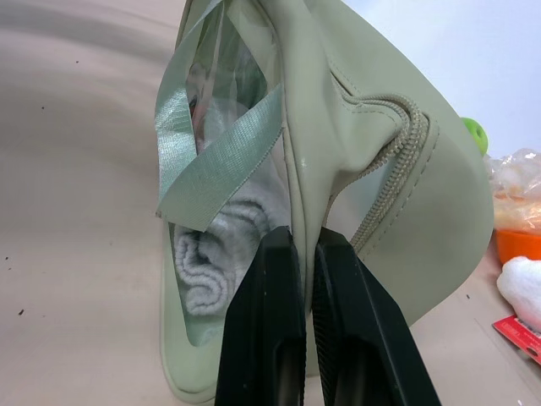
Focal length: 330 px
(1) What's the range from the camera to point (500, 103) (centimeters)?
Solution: 53.8 centimeters
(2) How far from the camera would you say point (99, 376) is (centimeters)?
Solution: 14.8 centimeters
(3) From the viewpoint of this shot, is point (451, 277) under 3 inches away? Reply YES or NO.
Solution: NO
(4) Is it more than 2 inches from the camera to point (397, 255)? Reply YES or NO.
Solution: YES
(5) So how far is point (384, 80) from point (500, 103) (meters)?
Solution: 0.563 meters
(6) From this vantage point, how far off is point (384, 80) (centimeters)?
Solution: 10.9 centimeters
